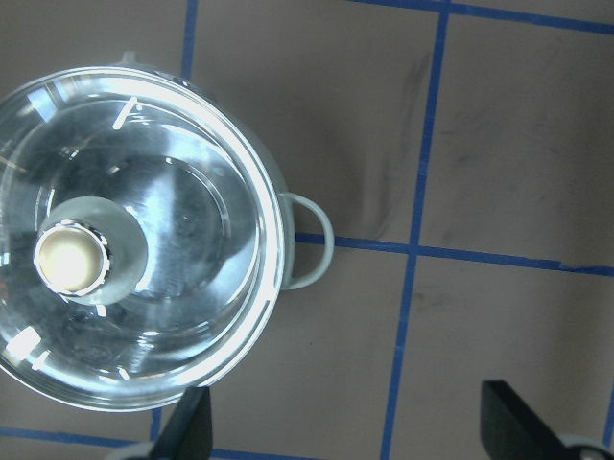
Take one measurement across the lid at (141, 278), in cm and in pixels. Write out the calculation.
Actual span ≈ 23.9 cm
Edges: (141, 72), (141, 408)
Span in pixels = 408 - 72 = 336 px
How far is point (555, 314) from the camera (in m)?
0.457
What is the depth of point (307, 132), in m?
0.436
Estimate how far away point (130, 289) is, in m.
0.275
